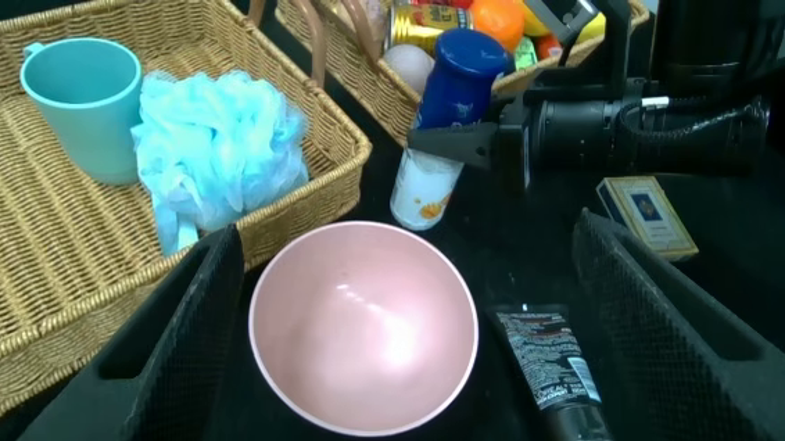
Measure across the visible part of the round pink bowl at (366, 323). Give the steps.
True span ≈ 14.7 cm
Edge pixels: (284, 249), (443, 408)
Apparent span = √((443 − 284)² + (408 − 249)²) = 225 px
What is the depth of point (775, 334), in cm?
41.3
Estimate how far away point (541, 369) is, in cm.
33.2
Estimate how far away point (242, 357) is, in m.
0.335
